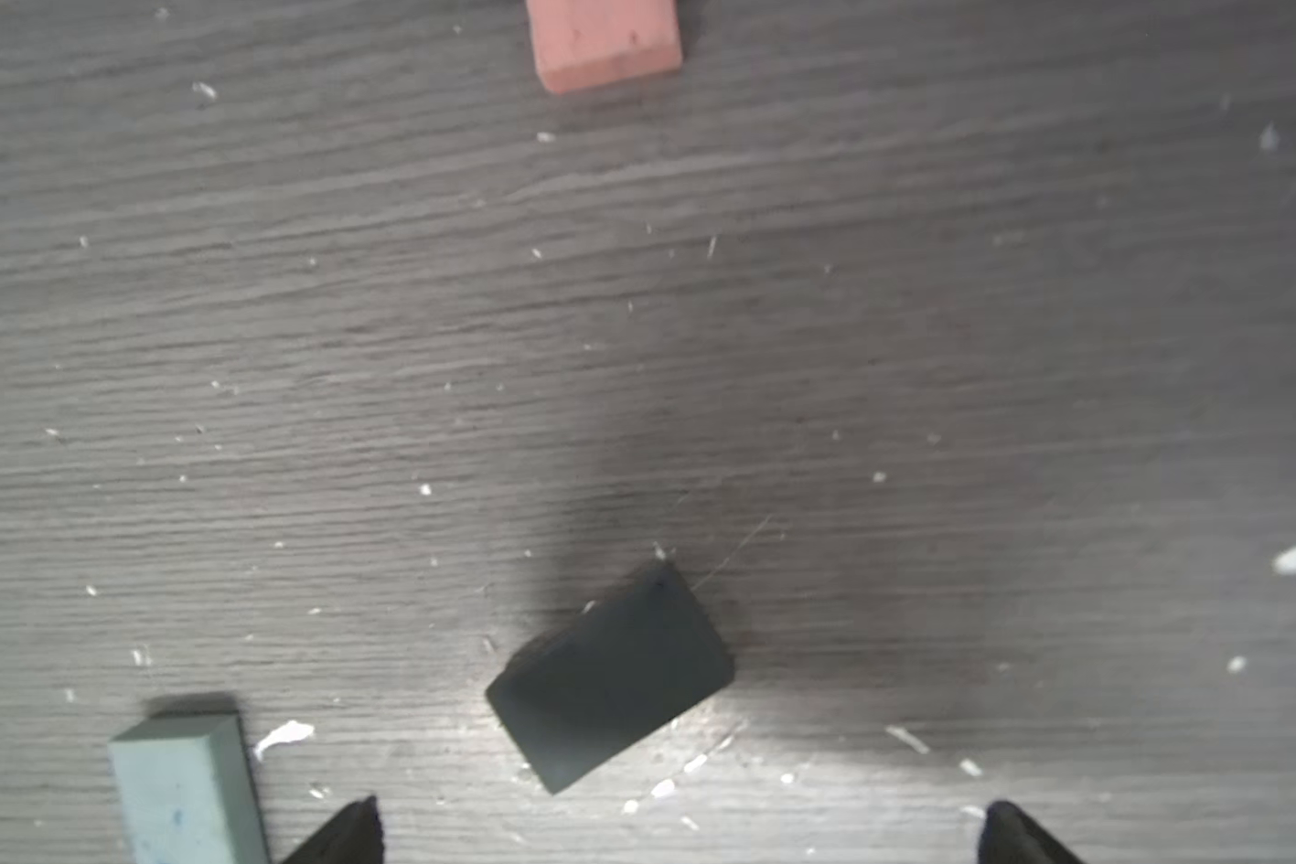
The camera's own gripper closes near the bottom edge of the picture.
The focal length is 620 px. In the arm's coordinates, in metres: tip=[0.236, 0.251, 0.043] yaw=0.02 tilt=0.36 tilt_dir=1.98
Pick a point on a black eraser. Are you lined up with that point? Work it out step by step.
Black eraser: at (603, 678)
Spot straight below the gripper: (719, 722)
Error right in the picture ≈ -0.022 m
Error up in the picture ≈ 0.012 m
Picture right, in the arm's axes = (cos(yaw), sin(yaw)) = (cos(0.02), sin(0.02)) = (1.000, 0.020)
Picture up, in the arm's axes = (-sin(yaw), cos(yaw)) = (-0.020, 1.000)
Move = error right × picture right + error up × picture up = -0.022 × (1.000, 0.020) + 0.012 × (-0.020, 1.000) = (-0.022, 0.012) m
Goal = tip + move = (0.236, 0.251) + (-0.022, 0.012) = (0.214, 0.263) m
Distance to move = √((-0.022)² + 0.012²) = 0.025 m
Lined up (within 0.02 m)? 0.025 ≥ 0.02, so no
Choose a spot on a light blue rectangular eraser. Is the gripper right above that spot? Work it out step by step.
Light blue rectangular eraser: at (194, 831)
Spot straight below the gripper: (719, 722)
Error right in the picture ≈ -0.112 m
Error up in the picture ≈ -0.025 m
Picture right, in the arm's axes = (cos(yaw), sin(yaw)) = (cos(0.02), sin(0.02)) = (1.000, 0.020)
Picture up, in the arm's axes = (-sin(yaw), cos(yaw)) = (-0.020, 1.000)
Move = error right × picture right + error up × picture up = -0.112 × (1.000, 0.020) + (-0.025) × (-0.020, 1.000) = (-0.112, -0.027) m
Goal = tip + move = (0.236, 0.251) + (-0.112, -0.027) = (0.124, 0.224) m
Distance to move = √((-0.112)² + (-0.027)²) = 0.115 m
Lined up (within 0.02 m)? 0.115 ≥ 0.02, so no
